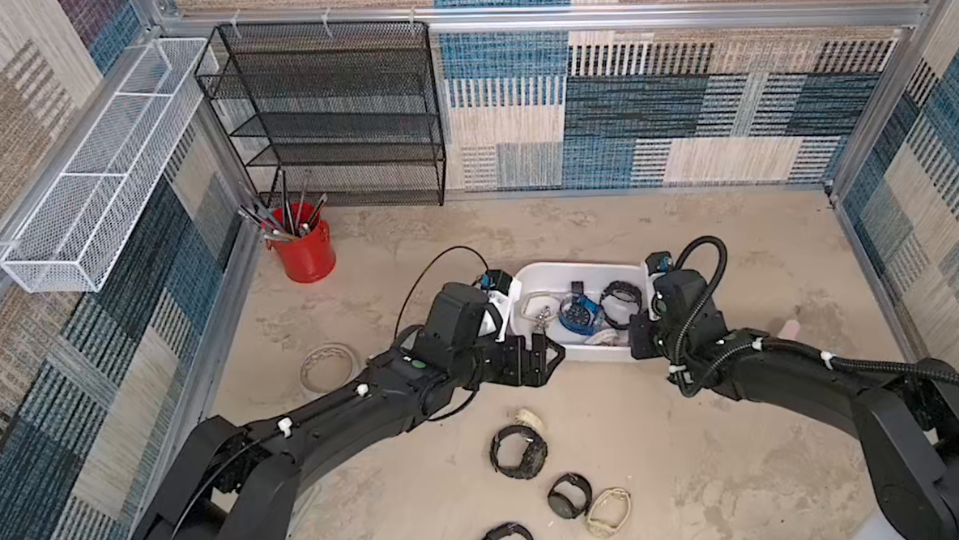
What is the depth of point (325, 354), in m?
1.00
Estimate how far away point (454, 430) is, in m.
0.93
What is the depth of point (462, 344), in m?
0.71
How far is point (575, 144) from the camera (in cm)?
119.1
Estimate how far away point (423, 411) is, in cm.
65.0
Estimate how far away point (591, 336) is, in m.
0.98
